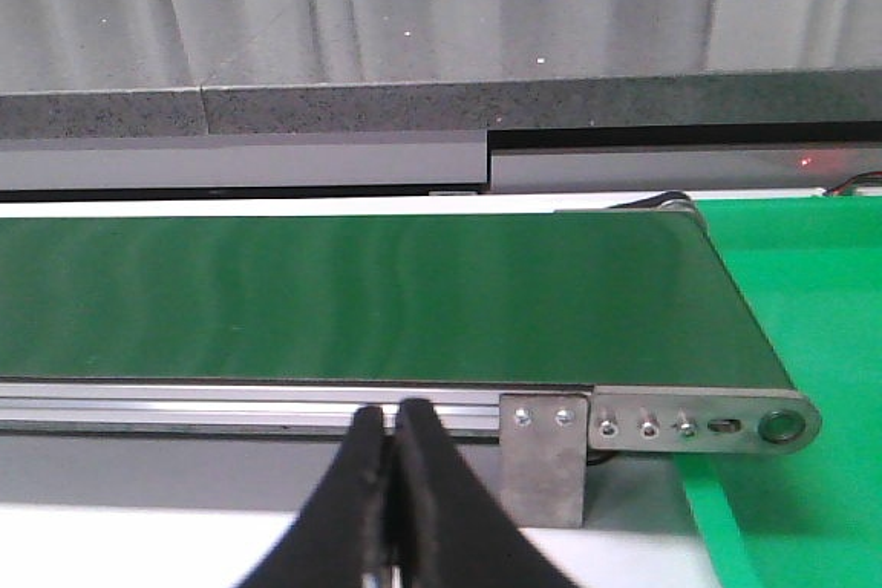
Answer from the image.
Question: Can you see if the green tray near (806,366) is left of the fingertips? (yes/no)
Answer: no

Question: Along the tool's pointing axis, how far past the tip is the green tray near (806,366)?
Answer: around 24.2 cm

